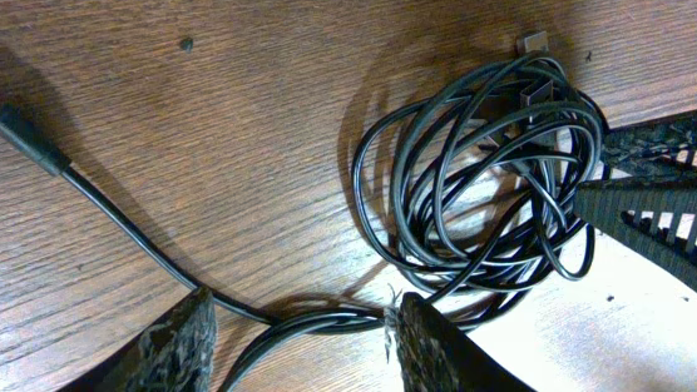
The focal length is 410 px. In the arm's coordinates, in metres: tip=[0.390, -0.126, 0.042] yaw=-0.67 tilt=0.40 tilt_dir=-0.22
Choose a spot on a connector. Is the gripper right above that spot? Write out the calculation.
Connector: at (5, 118)
Spot straight below the gripper: (258, 223)
Error right in the picture: about -0.066 m
Error up in the picture: about 0.042 m
Picture right, in the arm's axes = (cos(yaw), sin(yaw)) = (cos(-0.67), sin(-0.67)) = (0.784, -0.621)
Picture up, in the arm's axes = (-sin(yaw), cos(yaw)) = (0.621, 0.784)
Move = error right * picture right + error up * picture up = -0.066 * (0.784, -0.621) + 0.042 * (0.621, 0.784) = (-0.026, 0.074) m
Goal = tip + move = (0.390, -0.126) + (-0.026, 0.074) = (0.364, -0.052) m
Length of the move = sqrt((-0.026)^2 + 0.074^2) = 0.078 m
Lined up (within 0.02 m)? 0.078 >= 0.02, so no
